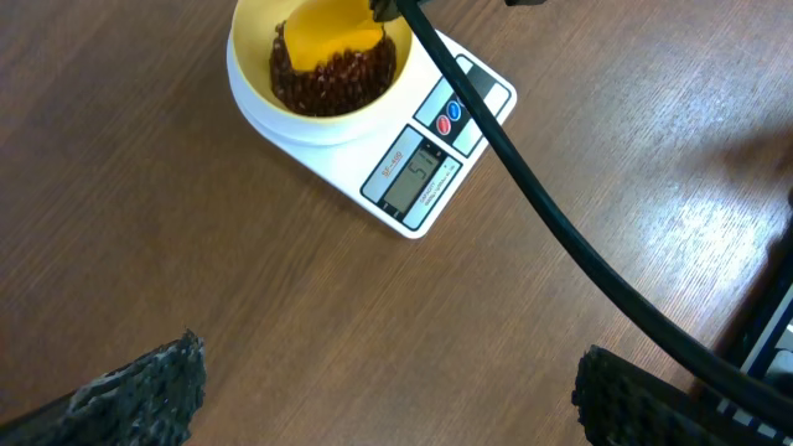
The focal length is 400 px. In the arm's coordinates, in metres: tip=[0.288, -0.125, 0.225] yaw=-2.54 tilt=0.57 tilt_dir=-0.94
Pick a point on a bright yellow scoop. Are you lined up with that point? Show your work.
Bright yellow scoop: at (331, 26)
Going straight down, the gripper lands at: (401, 298)
Error right in the image ~ -0.043 m
Error up in the image ~ 0.174 m
Image right, in the arm's axes = (cos(yaw), sin(yaw)) = (cos(-2.54), sin(-2.54)) = (-0.824, -0.566)
Image up, in the arm's axes = (-sin(yaw), cos(yaw)) = (0.566, -0.824)
Move = error right * image right + error up * image up = -0.043 * (-0.824, -0.566) + 0.174 * (0.566, -0.824) = (0.134, -0.119) m
Target = tip + move = (0.288, -0.125) + (0.134, -0.119) = (0.422, -0.244) m
Length of the move = sqrt(0.134**2 + (-0.119)**2) = 0.179 m
Lined up (within 0.02 m)? 0.179 >= 0.02, so no
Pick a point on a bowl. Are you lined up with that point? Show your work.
Bowl: at (254, 35)
Going straight down, the gripper lands at: (401, 298)
Error right in the image ~ -0.104 m
Error up in the image ~ 0.186 m
Image right, in the arm's axes = (cos(yaw), sin(yaw)) = (cos(-2.54), sin(-2.54)) = (-0.824, -0.566)
Image up, in the arm's axes = (-sin(yaw), cos(yaw)) = (0.566, -0.824)
Move = error right * image right + error up * image up = -0.104 * (-0.824, -0.566) + 0.186 * (0.566, -0.824) = (0.191, -0.094) m
Target = tip + move = (0.288, -0.125) + (0.191, -0.094) = (0.479, -0.219) m
Length of the move = sqrt(0.191**2 + (-0.094)**2) = 0.213 m
Lined up (within 0.02 m)? 0.213 >= 0.02, so no
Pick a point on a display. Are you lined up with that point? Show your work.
Display: at (416, 174)
Going straight down, the gripper lands at: (401, 298)
Error right in the image ~ 0.012 m
Error up in the image ~ 0.099 m
Image right, in the arm's axes = (cos(yaw), sin(yaw)) = (cos(-2.54), sin(-2.54)) = (-0.824, -0.566)
Image up, in the arm's axes = (-sin(yaw), cos(yaw)) = (0.566, -0.824)
Move = error right * image right + error up * image up = 0.012 * (-0.824, -0.566) + 0.099 * (0.566, -0.824) = (0.046, -0.088) m
Target = tip + move = (0.288, -0.125) + (0.046, -0.088) = (0.334, -0.213) m
Length of the move = sqrt(0.046**2 + (-0.088)**2) = 0.099 m
Lined up (within 0.02 m)? 0.099 >= 0.02, so no
